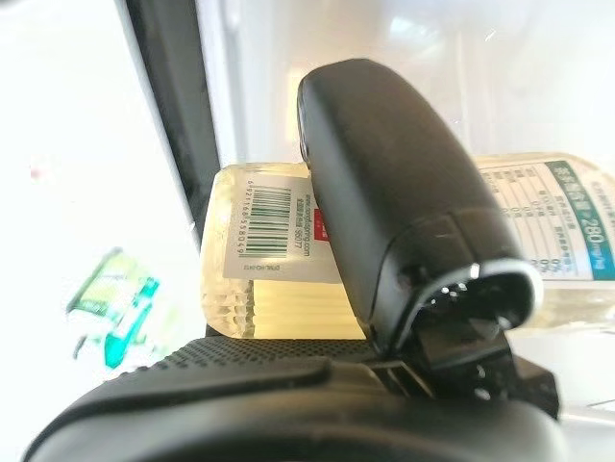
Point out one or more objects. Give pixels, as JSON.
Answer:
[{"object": "bottle", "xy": [258, 261]}]

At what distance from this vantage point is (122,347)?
49.7 centimetres
